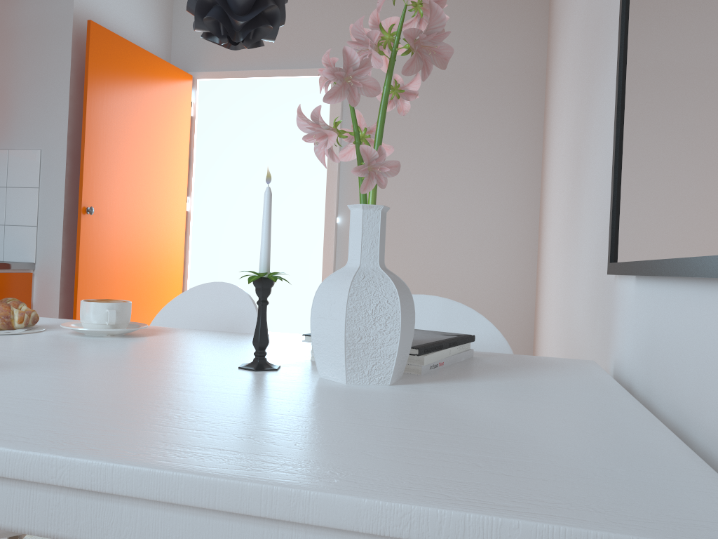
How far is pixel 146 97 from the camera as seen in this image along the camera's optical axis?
11.0 feet

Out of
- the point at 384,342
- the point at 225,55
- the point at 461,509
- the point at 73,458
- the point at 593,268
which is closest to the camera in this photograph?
the point at 461,509

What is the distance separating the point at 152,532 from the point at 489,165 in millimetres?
3162

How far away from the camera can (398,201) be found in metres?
3.51

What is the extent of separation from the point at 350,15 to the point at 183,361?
3106 mm

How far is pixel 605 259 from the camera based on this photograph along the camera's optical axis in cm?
125

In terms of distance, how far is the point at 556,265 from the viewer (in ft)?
7.42

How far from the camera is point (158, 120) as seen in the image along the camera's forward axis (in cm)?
347

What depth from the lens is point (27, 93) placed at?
9.97 feet

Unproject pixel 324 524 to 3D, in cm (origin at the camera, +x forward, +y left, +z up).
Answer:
(43, 1, -18)

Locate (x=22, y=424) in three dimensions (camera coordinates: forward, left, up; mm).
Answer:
(560, 286, -146)

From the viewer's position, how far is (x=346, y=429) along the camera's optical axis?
59 cm

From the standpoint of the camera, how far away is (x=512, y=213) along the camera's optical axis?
3361 mm

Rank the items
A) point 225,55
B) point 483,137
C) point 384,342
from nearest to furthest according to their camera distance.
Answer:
point 384,342
point 483,137
point 225,55

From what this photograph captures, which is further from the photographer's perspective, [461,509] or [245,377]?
[245,377]

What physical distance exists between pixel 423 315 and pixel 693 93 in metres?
0.76

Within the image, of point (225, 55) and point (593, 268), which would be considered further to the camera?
point (225, 55)

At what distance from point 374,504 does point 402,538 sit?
3 centimetres

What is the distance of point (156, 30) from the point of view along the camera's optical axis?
3.69 metres

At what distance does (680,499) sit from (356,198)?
3173mm

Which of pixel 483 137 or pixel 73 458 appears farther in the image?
pixel 483 137

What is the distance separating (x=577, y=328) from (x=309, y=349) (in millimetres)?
833

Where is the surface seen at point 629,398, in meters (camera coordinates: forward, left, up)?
(0.81, -0.38, -0.18)
